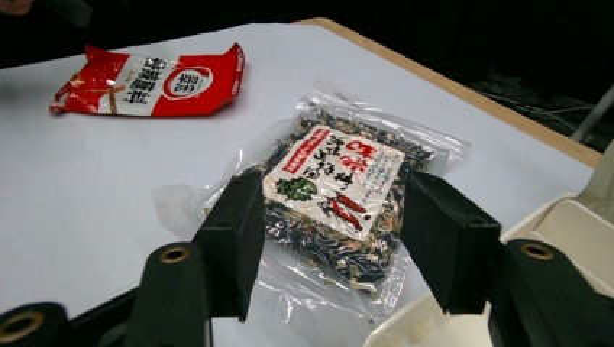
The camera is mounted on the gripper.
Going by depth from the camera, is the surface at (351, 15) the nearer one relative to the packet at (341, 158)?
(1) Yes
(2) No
(2)
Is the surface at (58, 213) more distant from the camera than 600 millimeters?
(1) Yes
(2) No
(2)
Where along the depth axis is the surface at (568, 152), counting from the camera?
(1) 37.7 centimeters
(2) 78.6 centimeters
(1)
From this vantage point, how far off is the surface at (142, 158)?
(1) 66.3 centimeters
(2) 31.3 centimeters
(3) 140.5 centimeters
(2)
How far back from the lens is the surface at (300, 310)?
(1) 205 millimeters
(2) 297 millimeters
(1)
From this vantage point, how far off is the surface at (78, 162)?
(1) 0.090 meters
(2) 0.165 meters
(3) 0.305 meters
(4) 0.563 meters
(3)
